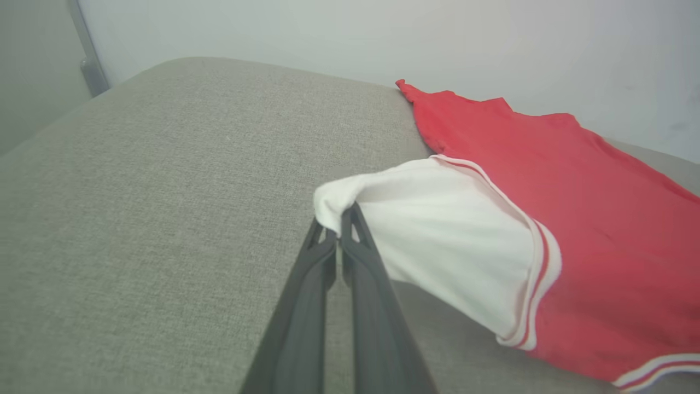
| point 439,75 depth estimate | 58.6 centimeters |
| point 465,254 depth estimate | 11.5 centimeters |
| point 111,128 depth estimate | 25.1 centimeters |
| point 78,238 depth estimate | 16.8 centimeters |
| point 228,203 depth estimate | 20.1 centimeters |
